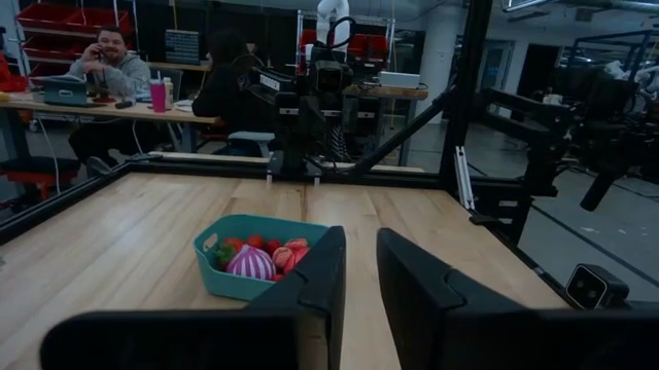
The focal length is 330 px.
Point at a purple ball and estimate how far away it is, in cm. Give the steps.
Pixel: (252, 263)
Opposite edges: (232, 258), (274, 266)
Span in the image = √((274 - 232)² + (266 - 258)²) = 43 px
True span ≈ 4.8 cm
Distance = focal length · true span / span in the image = 330 · 4.8 / 43 = 36.8 cm
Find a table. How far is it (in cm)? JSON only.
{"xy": [134, 110], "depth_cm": 209.2}
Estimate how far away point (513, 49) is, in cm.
431.7
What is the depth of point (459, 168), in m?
0.756
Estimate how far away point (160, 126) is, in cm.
243.2
